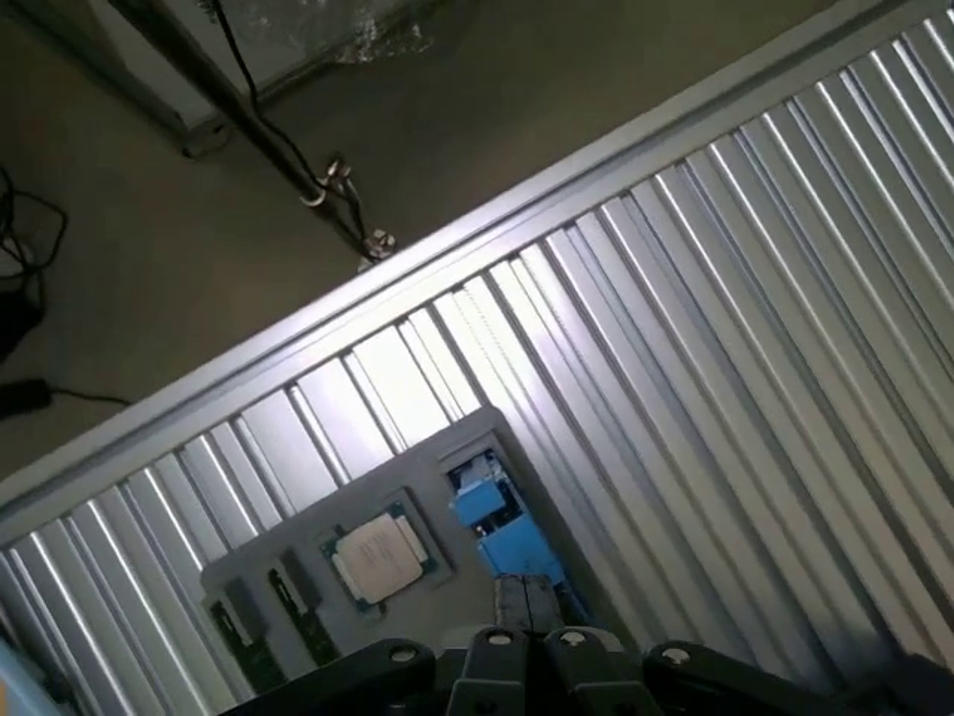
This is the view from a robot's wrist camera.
Input: How far should the jaws open to grab the small flat silver chip?
(A) 0.089 meters
(B) 0.049 meters
(C) 0.027 meters
Output: B
Input: The small flat silver chip — depth?
(A) 1.338 meters
(B) 0.165 meters
(C) 0.332 meters
(D) 0.666 meters
Output: C
